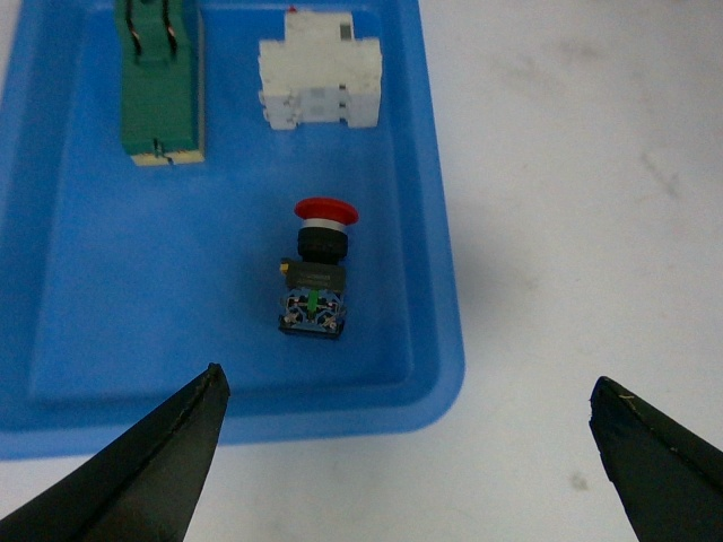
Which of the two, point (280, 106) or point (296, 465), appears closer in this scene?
point (296, 465)

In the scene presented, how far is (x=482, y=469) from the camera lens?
9.77 inches

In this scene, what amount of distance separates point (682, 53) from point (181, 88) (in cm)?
35.7

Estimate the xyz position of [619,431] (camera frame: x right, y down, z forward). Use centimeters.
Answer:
(5.2, 3.1, 9.0)

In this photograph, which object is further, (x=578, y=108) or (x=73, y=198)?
(x=578, y=108)

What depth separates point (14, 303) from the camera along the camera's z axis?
237 mm

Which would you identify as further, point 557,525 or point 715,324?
point 715,324

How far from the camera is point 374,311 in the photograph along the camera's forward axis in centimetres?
26.5

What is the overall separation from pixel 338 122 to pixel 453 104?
0.084m

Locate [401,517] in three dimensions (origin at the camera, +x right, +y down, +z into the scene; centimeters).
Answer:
(2.2, 12.8, 23.9)

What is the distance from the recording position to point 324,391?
0.244 meters

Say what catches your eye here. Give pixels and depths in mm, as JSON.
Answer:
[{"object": "blue tray", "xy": [79, 317], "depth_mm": 257}]

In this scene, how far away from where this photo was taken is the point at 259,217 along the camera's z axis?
0.278m

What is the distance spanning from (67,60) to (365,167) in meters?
0.205

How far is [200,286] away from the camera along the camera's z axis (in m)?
0.266

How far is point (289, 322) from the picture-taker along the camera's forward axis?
23.2cm

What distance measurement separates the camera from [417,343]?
25.4 centimetres

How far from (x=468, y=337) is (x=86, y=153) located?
266 millimetres
